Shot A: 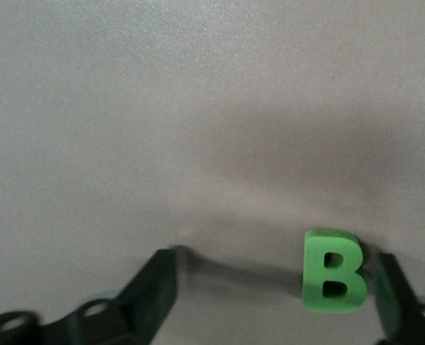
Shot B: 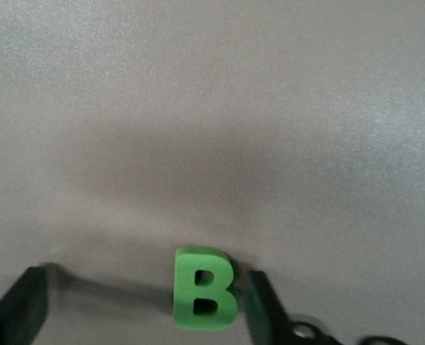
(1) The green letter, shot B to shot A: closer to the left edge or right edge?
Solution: right edge
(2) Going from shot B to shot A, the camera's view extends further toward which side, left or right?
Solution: left
